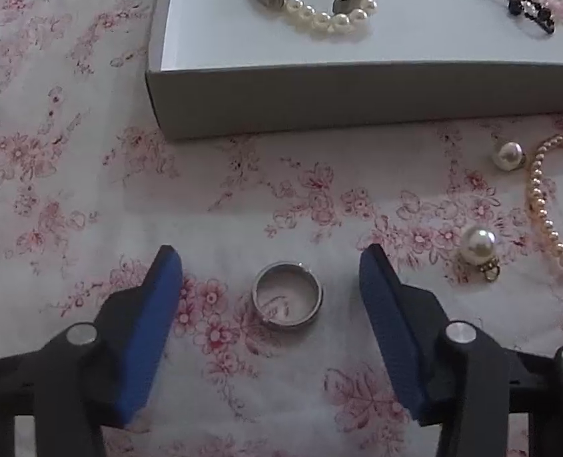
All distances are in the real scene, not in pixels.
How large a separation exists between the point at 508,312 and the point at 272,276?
81 mm

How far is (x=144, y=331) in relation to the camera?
0.088 meters

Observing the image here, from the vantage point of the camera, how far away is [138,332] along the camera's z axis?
84mm

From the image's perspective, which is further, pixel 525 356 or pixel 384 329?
pixel 384 329

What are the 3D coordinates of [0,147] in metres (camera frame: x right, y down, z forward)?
(-0.127, -0.031, 0.151)

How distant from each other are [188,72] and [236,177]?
0.138ft

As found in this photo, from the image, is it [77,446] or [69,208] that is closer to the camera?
[77,446]

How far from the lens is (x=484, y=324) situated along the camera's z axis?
4.79 inches

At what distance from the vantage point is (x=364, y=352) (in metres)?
0.119

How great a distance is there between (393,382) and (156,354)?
5.6 cm

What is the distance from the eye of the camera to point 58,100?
0.542ft

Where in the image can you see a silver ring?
(288, 294)

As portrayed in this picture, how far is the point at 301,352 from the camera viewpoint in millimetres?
118

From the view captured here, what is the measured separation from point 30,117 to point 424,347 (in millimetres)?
183

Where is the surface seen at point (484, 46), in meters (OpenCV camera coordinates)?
(0.114, -0.096, 0.190)

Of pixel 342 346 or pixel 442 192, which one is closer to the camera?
pixel 342 346

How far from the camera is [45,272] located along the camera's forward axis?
126 mm

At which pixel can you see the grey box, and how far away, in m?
(408, 96), 0.144 m

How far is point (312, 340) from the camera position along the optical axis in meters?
0.120
